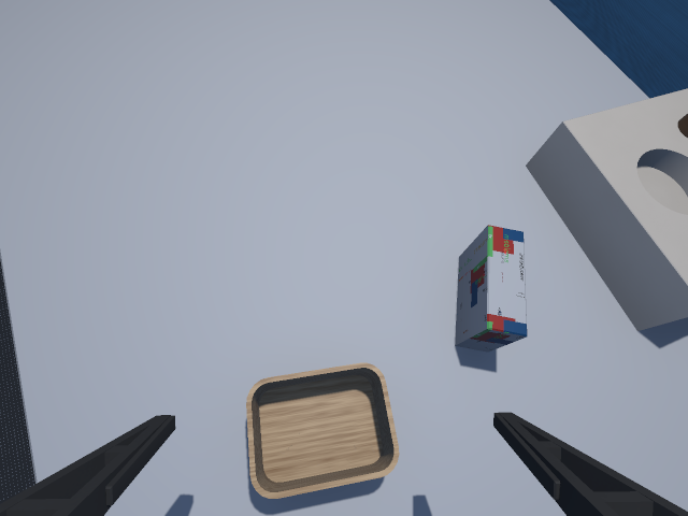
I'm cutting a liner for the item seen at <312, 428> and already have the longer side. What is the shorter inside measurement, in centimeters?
5.0
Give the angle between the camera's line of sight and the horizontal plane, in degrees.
65
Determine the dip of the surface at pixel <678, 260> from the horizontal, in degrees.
1
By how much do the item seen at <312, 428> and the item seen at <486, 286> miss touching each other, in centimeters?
6.0
